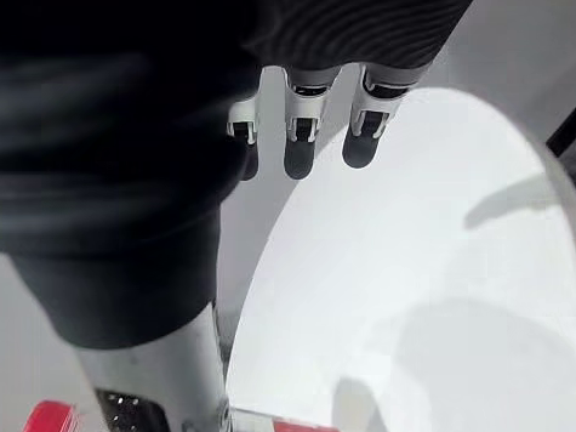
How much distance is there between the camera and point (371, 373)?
0.875ft

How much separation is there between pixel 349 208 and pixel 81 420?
29.8 centimetres

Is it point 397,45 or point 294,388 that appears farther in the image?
point 294,388

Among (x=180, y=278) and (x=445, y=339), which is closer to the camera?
(x=180, y=278)

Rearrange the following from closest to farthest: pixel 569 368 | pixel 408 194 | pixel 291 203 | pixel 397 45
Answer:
pixel 397 45 → pixel 569 368 → pixel 408 194 → pixel 291 203

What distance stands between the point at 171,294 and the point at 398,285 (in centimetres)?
24.2

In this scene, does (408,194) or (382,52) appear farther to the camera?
(408,194)

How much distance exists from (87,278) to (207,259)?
19mm

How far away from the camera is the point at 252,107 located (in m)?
0.132

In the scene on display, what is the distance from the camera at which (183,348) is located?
2.81 inches

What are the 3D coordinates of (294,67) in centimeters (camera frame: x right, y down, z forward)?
(0.1, -2.8, 7.2)

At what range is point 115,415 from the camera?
0.264 ft

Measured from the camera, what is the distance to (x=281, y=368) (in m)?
0.415

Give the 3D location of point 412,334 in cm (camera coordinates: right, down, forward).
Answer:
(8.1, 7.8, 24.3)

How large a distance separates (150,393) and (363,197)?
0.324 meters

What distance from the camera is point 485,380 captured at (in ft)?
0.603

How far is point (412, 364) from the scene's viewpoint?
233 mm

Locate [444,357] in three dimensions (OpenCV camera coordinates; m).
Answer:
(0.089, 0.081, 0.212)

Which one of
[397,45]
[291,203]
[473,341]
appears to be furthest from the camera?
[291,203]

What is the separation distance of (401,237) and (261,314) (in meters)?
0.310

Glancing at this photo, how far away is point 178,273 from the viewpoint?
0.191ft

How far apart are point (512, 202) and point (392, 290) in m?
0.105

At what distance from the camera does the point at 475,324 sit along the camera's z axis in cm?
20.1
